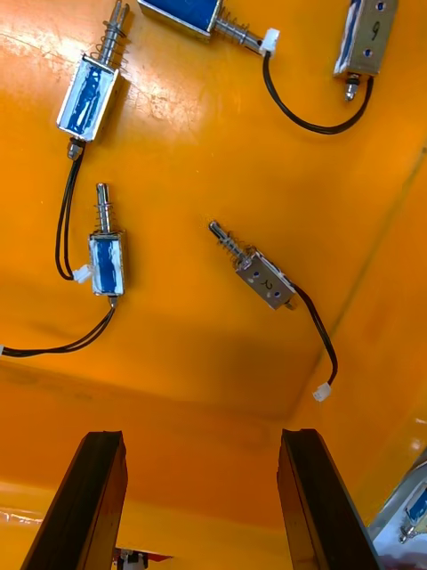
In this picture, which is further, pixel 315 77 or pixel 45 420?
pixel 45 420

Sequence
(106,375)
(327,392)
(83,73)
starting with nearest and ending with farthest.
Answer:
(83,73) → (327,392) → (106,375)

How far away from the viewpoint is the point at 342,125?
140 millimetres

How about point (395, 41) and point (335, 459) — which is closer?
point (395, 41)

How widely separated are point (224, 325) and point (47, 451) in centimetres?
10.5

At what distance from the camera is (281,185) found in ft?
0.542

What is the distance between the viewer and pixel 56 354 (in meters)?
0.197

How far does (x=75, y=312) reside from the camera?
18.7 cm

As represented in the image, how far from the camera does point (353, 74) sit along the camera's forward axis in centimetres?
14.0

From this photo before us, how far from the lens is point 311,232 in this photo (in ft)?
0.572

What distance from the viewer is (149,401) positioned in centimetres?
20.7

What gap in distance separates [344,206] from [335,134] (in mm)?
33

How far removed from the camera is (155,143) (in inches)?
6.17

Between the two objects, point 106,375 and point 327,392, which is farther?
point 106,375

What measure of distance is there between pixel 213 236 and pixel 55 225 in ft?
0.253

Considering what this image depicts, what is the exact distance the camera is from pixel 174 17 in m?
0.129

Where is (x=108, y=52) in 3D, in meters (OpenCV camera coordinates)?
(-0.038, -0.088, 0.136)

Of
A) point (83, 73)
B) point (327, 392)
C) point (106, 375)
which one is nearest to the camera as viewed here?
point (83, 73)

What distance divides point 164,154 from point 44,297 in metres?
0.097

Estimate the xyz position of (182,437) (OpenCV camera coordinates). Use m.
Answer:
(-0.012, 0.089, 0.193)

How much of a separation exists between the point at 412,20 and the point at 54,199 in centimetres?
17.2

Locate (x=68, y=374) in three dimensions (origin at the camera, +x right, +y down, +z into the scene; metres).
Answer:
(-0.079, 0.057, 0.202)

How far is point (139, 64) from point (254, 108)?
52 mm
